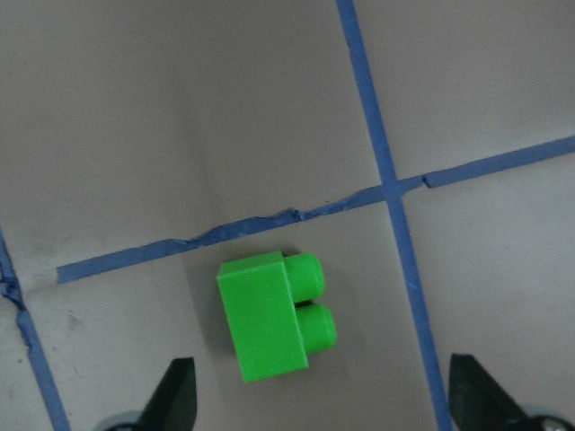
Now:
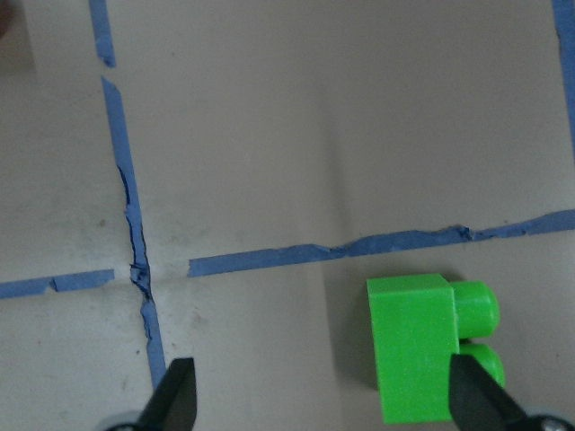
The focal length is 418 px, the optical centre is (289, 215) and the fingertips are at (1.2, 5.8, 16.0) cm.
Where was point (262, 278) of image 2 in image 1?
[129, 275]
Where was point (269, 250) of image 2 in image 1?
[132, 248]
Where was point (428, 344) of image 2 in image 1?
[270, 311]
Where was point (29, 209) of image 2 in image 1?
out of view
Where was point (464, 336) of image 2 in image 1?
[299, 300]
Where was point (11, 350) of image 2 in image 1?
out of view
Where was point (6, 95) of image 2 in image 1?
out of view
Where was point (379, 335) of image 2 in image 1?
[230, 309]
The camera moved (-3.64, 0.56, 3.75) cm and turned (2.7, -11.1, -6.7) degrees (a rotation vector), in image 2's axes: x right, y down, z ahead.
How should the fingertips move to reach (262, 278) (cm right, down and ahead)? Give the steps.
In image 1: (129, 275)
Lens distortion: small
With the camera's turn undone = (129, 275) rotated by (-2.7, 11.1, 6.7) degrees = (209, 278)
Parallax in x = 209 - 262 = -53 px
Pixels from centre = 209 - 289 = -80 px
Depth = (focal length * move right - pixels from centre * move ahead) / parallax = (418 * (-3.64) - (-80) * 3.75) / (-53) = (-1521.52 - (-300)) / (-53) = -1221.52 / (-53) = 23.0 cm
Right of the camera = (x - centre x) * depth / focal length = (262 - 289) * 23.0 / 418 = -1.5 cm
Down from the camera = (y - centre y) * depth / focal length = (278 - 215) * 23.0 / 418 = 3.5 cm
Offset = (right, down, depth) - fingertips = (-1.5, 3.5, 23.0) - (1.2, 5.8, 16.0) = (-2.7, -2.3, 7.0) cm
Between the fingers? no
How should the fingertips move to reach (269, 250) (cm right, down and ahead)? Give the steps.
In image 1: (132, 248)
Lens distortion: small
With the camera's turn undone = (132, 248) rotated by (-2.7, 11.1, 6.7) degrees = (215, 253)
Parallax in x = 215 - 269 = -54 px
Pixels from centre = 215 - 289 = -74 px
Depth = (focal length * move right - pixels from centre * move ahead) / parallax = (418 * (-3.64) - (-74) * 3.75) / (-54) = (-1521.52 - (-277.5)) / (-54) = -1244.02 / (-54) = 23.0 cm
Right of the camera = (x - centre x) * depth / focal length = (269 - 289) * 23.0 / 418 = -1.1 cm
Down from the camera = (y - centre y) * depth / focal length = (250 - 215) * 23.0 / 418 = 1.9 cm
Offset = (right, down, depth) - fingertips = (-1.1, 1.9, 23.0) - (1.2, 5.8, 16.0) = (-2.3, -3.9, 7.0) cm
Between the fingers? no
